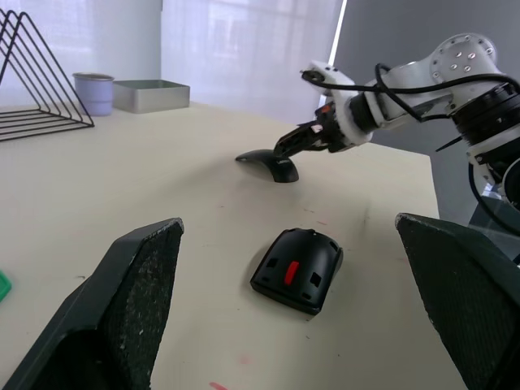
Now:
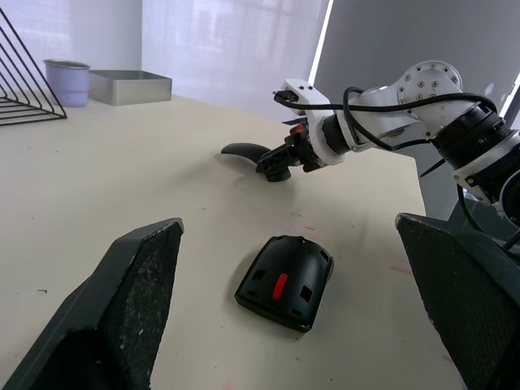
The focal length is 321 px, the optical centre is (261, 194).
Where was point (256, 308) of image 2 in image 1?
[269, 292]
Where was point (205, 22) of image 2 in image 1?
[221, 30]
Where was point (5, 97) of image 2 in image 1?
[39, 109]
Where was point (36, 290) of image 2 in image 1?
[75, 276]
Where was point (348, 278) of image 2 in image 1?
[357, 268]
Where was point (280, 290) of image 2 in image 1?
[291, 276]
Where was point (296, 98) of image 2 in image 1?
moved
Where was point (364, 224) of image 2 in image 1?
[375, 219]
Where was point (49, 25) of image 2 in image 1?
[76, 41]
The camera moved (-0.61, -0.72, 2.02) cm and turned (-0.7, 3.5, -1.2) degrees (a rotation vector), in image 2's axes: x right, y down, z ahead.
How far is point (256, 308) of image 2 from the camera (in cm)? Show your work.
In image 1: (269, 292)
Lens distortion: small
Without the rotation = (269, 292) rotated by (0.7, -3.5, 1.2) degrees = (247, 288)
Disparity in y = 288 - 308 = -20 px
Pixels from centre = 288 - 194 = 94 px
Depth = (focal length * move down - pixels from centre * move ahead) / disparity = (321 * (-0.72) - 94 * 2.02) / (-20) = (-231.12 - 189.88) / (-20) = -421 / (-20) = 21.1 cm
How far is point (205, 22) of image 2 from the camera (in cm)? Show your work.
In image 1: (221, 30)
Lens distortion: small
Without the rotation = (221, 30) rotated by (0.7, -3.5, 1.2) degrees = (204, 22)
Disparity in x = 204 - 205 = -1 px, too small to triangulate
Depth ≈ 102.3 cm
